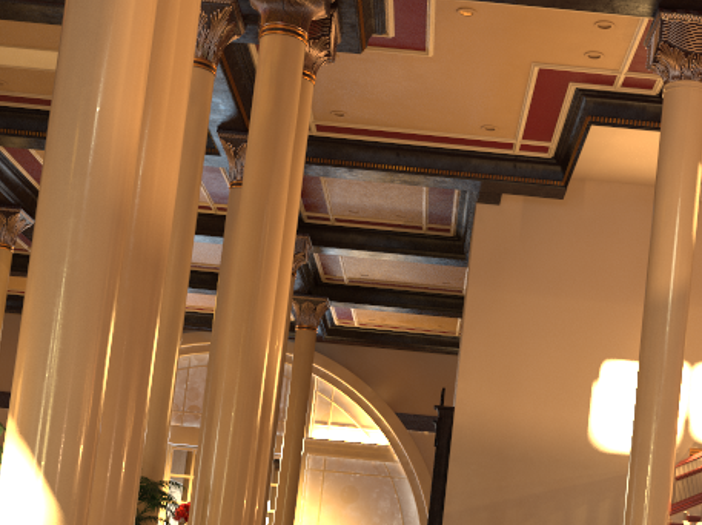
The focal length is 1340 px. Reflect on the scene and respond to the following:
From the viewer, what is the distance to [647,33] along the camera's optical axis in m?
11.0

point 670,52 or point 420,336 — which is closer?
point 670,52

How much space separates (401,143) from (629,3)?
5.03 metres

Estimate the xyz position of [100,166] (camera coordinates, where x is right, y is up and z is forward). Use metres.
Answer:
(-0.96, 0.35, 5.31)

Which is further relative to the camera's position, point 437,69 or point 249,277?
point 437,69

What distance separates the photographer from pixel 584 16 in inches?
459

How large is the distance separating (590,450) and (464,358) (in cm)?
187

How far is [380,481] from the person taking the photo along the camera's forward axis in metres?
26.6

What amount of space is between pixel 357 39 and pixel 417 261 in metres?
7.89

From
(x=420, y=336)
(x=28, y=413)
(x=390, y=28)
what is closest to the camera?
(x=28, y=413)

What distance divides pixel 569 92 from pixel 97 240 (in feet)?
28.8

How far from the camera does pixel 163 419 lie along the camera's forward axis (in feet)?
35.3

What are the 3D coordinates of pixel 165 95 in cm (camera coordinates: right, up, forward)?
(-84, 73, 625)

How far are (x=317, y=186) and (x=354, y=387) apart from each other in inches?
394

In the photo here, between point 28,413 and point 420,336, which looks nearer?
point 28,413

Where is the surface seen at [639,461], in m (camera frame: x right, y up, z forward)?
(2.23, -1.51, 9.97)

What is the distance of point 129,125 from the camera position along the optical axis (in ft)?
17.8

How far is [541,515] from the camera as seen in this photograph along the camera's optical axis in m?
15.4

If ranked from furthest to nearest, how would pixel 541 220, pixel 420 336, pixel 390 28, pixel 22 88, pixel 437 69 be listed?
pixel 420 336, pixel 541 220, pixel 22 88, pixel 437 69, pixel 390 28

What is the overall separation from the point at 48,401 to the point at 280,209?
532 centimetres

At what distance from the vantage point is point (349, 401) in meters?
27.0

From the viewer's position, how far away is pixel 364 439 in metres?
26.8

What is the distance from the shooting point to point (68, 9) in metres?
5.50
